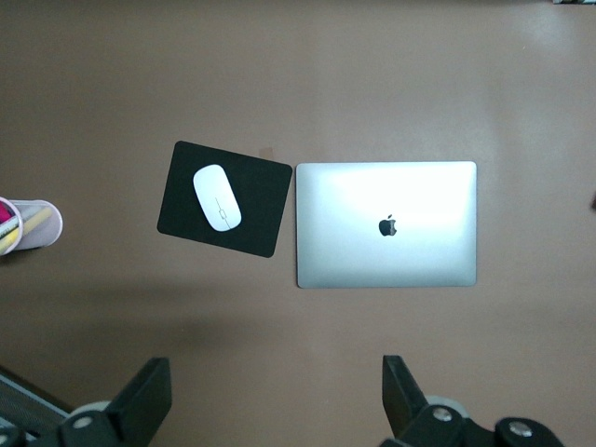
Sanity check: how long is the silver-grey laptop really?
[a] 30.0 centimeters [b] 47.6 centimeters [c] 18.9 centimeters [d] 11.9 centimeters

[a] 30.0 centimeters

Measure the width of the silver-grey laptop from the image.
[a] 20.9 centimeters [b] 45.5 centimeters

[a] 20.9 centimeters

